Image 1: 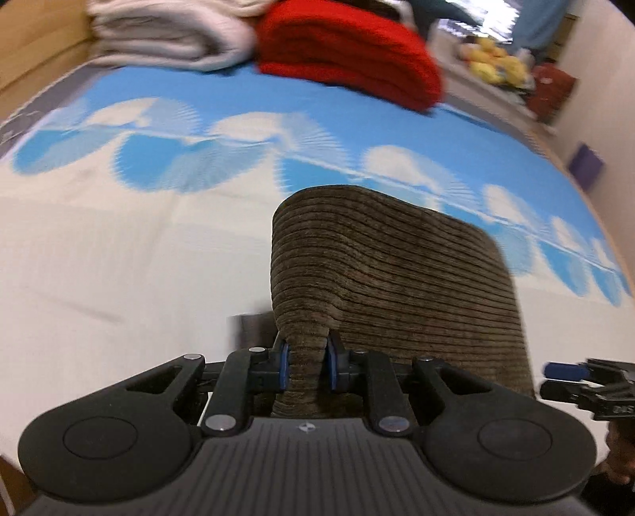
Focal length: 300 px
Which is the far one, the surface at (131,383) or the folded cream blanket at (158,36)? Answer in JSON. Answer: {"value": "folded cream blanket at (158,36)"}
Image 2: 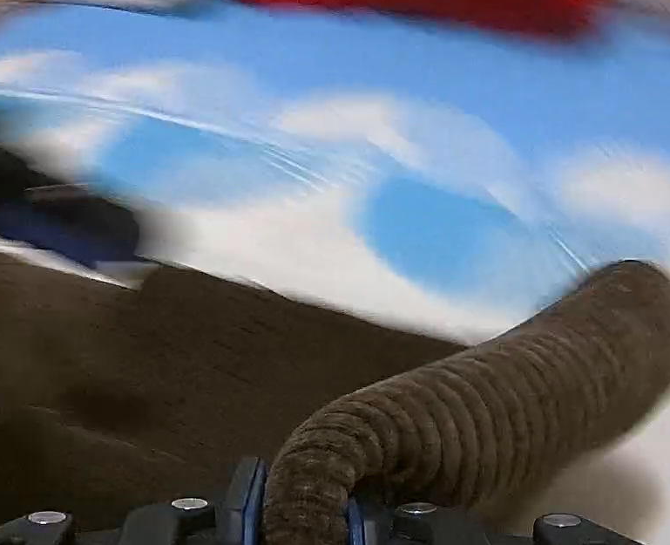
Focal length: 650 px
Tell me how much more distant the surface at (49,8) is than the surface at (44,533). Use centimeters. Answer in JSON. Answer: {"value_cm": 115.4}
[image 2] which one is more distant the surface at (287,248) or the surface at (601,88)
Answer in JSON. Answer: {"value": "surface at (601,88)"}
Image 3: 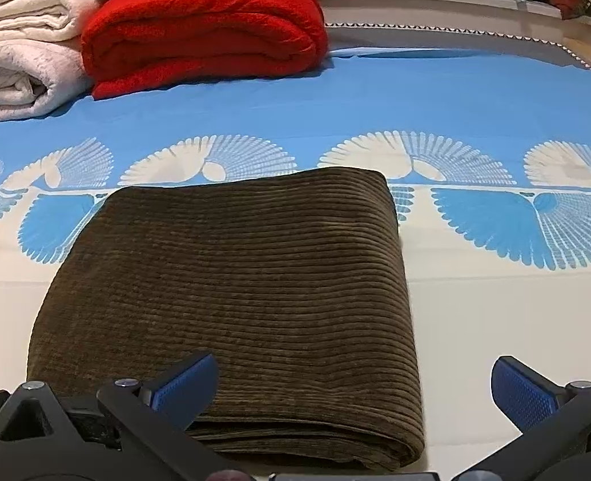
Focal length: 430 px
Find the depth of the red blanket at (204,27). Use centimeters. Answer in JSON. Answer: {"value_cm": 82.5}
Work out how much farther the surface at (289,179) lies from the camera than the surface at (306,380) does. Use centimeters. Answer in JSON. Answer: {"value_cm": 14.2}
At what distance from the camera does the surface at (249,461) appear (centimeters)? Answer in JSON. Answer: {"value_cm": 26.6}
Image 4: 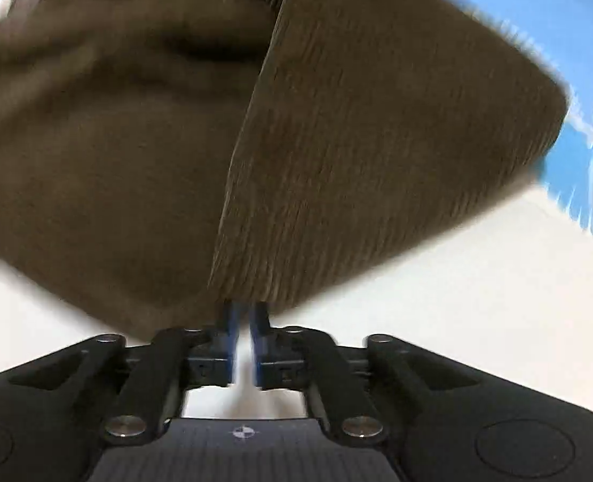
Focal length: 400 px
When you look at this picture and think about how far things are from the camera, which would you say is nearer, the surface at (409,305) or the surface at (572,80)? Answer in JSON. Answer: {"value": "surface at (409,305)"}
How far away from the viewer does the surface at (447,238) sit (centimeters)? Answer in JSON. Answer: {"value_cm": 26.1}
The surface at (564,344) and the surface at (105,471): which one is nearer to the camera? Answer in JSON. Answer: {"value": "surface at (105,471)"}
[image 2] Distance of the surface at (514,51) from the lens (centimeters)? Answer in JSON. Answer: {"value_cm": 87.2}
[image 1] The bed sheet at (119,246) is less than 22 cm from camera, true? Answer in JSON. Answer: {"value": false}
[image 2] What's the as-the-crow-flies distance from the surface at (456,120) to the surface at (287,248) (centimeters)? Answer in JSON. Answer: {"value_cm": 28.3}
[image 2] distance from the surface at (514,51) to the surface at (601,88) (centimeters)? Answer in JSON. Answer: {"value_cm": 15.6}
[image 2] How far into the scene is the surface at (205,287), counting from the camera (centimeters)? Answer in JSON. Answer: {"value_cm": 38.3}
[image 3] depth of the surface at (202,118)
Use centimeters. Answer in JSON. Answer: {"value_cm": 77.4}
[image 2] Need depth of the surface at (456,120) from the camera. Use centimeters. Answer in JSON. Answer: {"value_cm": 68.7}
